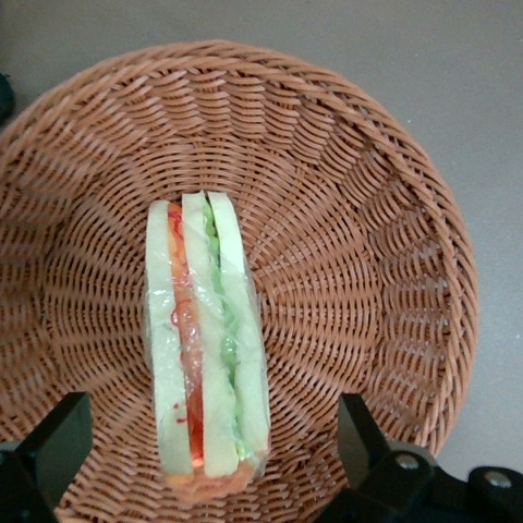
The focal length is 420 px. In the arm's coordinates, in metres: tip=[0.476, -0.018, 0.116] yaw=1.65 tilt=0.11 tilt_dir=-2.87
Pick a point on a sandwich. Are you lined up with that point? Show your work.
Sandwich: at (204, 324)
Going straight down, the gripper lands at: (218, 398)
Error right in the picture ~ -0.007 m
Error up in the picture ~ 0.026 m
Picture right, in the arm's axes = (cos(yaw), sin(yaw)) = (cos(1.65), sin(1.65)) = (-0.079, 0.997)
Picture up, in the arm's axes = (-sin(yaw), cos(yaw)) = (-0.997, -0.079)
Move = error right * picture right + error up * picture up = -0.007 * (-0.079, 0.997) + 0.026 * (-0.997, -0.079) = (-0.025, -0.009) m
Target = tip + move = (0.476, -0.018) + (-0.025, -0.009) = (0.451, -0.027) m
Distance to move = sqrt((-0.025)**2 + (-0.009)**2) = 0.027 m
Lined up (within 0.02 m)? 0.027 >= 0.02, so no
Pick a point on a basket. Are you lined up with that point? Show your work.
Basket: at (356, 240)
Going straight down, the gripper lands at: (218, 398)
Error right in the picture ~ 0.078 m
Error up in the picture ~ 0.062 m
Picture right, in the arm's axes = (cos(yaw), sin(yaw)) = (cos(1.65), sin(1.65)) = (-0.079, 0.997)
Picture up, in the arm's axes = (-sin(yaw), cos(yaw)) = (-0.997, -0.079)
Move = error right * picture right + error up * picture up = 0.078 * (-0.079, 0.997) + 0.062 * (-0.997, -0.079) = (-0.068, 0.073) m
Target = tip + move = (0.476, -0.018) + (-0.068, 0.073) = (0.408, 0.055) m
Distance to move = sqrt((-0.068)**2 + 0.073**2) = 0.100 m
Lined up (within 0.02 m)? 0.100 >= 0.02, so no
